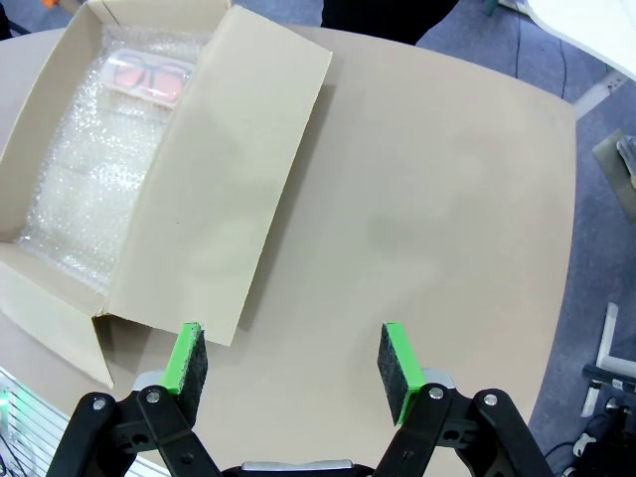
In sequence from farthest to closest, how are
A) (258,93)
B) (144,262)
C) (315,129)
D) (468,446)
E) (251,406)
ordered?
(315,129) → (251,406) → (258,93) → (144,262) → (468,446)

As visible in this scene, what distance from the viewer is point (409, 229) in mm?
380

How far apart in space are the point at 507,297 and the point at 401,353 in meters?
0.312

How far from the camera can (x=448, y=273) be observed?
37.1cm

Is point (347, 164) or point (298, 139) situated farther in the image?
point (347, 164)

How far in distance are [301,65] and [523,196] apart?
29.5 cm

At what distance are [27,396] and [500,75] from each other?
0.842 m

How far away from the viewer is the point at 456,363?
1.177 feet

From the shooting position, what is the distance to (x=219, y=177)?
32.8cm

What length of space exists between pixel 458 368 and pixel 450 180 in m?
0.209

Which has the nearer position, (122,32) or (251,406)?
(251,406)

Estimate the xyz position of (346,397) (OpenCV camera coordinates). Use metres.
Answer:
(0.029, 0.163, 0.362)

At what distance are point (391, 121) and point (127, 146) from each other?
0.329m

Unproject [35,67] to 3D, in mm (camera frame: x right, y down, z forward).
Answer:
(-516, -324, 446)

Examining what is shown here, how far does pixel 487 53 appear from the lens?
4.426 feet

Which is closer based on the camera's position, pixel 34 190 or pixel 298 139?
pixel 298 139

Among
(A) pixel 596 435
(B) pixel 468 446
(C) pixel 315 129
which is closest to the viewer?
(B) pixel 468 446

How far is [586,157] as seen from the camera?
1.288m

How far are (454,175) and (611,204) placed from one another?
1.483 metres

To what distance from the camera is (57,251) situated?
393mm

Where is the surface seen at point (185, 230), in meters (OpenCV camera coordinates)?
(-0.124, -0.014, 0.318)

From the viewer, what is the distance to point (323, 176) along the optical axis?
0.392 metres

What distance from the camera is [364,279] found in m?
0.376
